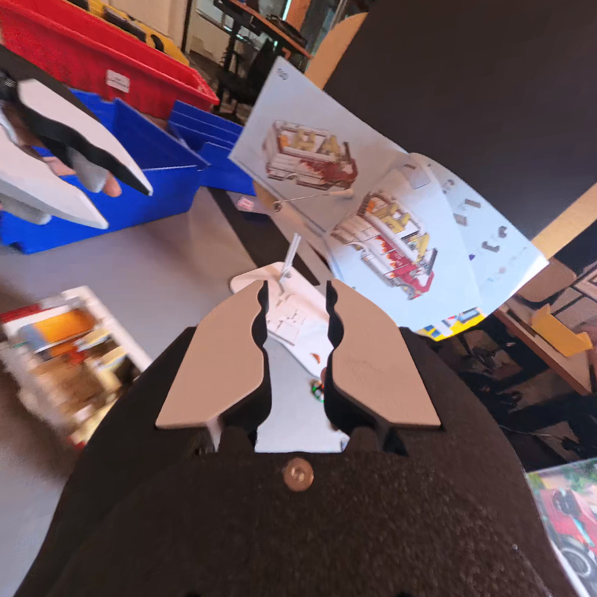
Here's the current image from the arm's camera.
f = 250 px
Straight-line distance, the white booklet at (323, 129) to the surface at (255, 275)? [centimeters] 25.1cm
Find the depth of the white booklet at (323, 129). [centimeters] 30.0cm
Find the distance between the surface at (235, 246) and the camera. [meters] 0.496m
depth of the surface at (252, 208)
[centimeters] 63.6cm
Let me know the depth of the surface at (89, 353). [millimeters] 224mm
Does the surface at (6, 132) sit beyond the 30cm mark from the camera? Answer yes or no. No
